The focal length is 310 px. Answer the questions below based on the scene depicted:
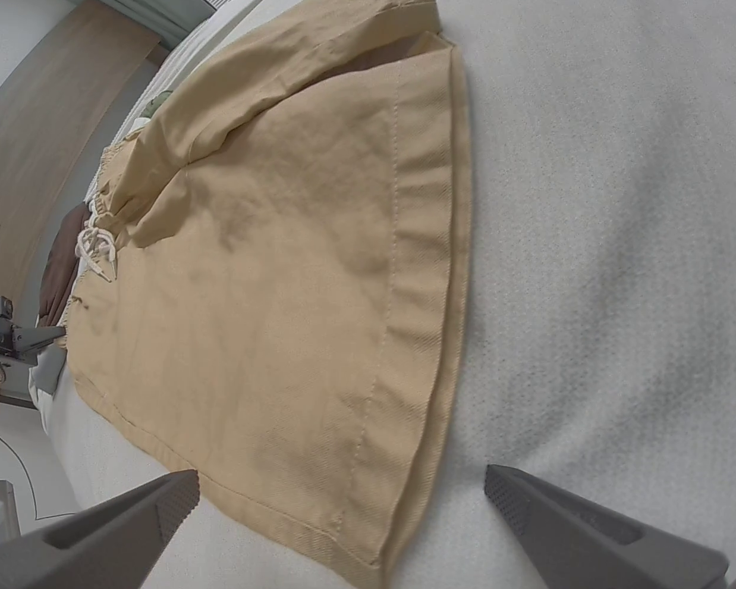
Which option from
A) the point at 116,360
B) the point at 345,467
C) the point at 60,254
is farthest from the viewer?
the point at 60,254

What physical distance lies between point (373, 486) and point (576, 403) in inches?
2.51

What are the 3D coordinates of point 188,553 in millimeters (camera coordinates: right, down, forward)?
(-93, 135, 113)

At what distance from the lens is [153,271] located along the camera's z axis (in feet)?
0.744

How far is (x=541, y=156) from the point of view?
9.4cm

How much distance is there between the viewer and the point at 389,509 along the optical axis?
8.0 cm

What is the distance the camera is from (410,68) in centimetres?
10.8

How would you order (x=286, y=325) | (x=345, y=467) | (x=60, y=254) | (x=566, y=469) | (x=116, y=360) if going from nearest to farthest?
(x=566, y=469) → (x=345, y=467) → (x=286, y=325) → (x=116, y=360) → (x=60, y=254)

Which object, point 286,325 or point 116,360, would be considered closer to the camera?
point 286,325

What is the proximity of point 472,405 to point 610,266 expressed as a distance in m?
0.055

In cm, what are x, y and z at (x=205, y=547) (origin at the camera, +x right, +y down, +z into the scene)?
(-7.8, 12.3, 10.9)

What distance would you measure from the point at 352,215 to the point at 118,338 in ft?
0.836

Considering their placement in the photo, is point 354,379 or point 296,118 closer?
point 354,379

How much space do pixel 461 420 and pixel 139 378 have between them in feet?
0.741

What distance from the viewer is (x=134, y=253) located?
0.261 meters

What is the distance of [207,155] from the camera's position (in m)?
0.179

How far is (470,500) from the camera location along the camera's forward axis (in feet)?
0.236

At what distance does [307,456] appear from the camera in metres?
0.102

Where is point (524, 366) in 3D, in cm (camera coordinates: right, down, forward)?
(4.3, 1.9, 7.8)

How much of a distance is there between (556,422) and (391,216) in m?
0.083

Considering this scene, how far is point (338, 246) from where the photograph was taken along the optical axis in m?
0.127

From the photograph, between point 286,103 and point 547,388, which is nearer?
point 547,388

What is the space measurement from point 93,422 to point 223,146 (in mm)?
289
